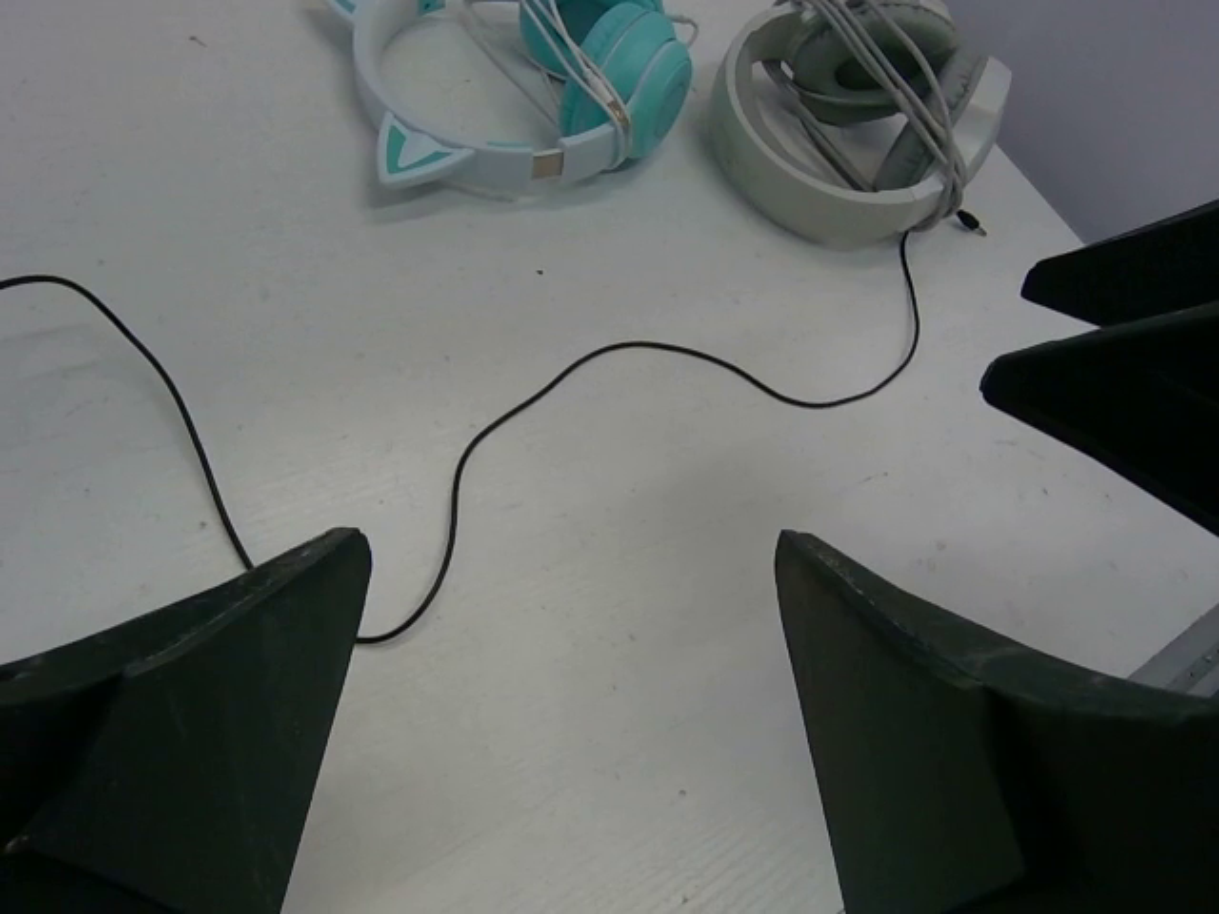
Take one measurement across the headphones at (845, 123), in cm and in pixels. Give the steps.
Physical size ≈ 18.1 cm
Opposite edges: (711, 123), (999, 123)
Apparent size = 999 − 711 = 288 px
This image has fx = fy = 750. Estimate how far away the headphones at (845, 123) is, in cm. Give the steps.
Depth = focal length × physical size ÷ apparent size = 750 × 18.1 ÷ 288 = 47.1 cm
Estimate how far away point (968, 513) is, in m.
0.422
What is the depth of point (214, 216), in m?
0.362
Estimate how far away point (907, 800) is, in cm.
8.6
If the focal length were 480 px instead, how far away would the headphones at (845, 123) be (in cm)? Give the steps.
Depth = focal length × physical size ÷ apparent size = 480 × 18.1 ÷ 288 = 30.2 cm
